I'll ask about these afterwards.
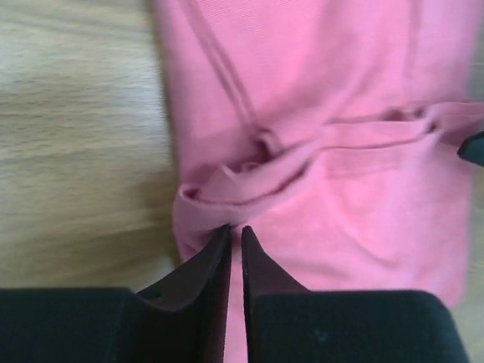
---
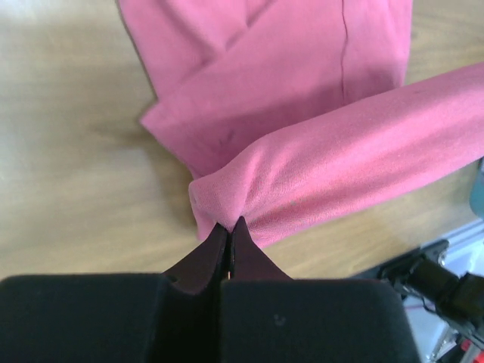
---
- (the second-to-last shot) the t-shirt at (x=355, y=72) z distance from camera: 192 millimetres.
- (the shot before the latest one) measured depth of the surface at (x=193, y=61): 143 millimetres.
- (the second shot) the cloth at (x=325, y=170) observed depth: 161 millimetres.
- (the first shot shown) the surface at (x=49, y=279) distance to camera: 129 millimetres.
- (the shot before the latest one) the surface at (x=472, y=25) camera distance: 251 millimetres.
